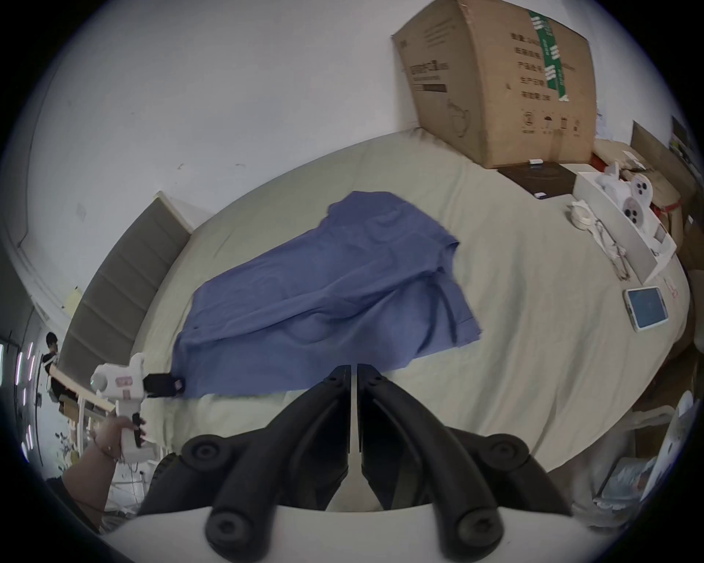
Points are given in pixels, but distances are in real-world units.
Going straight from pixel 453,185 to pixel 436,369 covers 0.403 metres.
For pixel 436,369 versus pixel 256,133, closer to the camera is pixel 436,369.
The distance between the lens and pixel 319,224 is 0.476 metres.
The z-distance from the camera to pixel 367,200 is 0.461 metres.
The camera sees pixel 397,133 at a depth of 0.800 metres.
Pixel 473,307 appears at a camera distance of 0.244 metres.
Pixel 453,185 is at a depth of 0.413 metres.
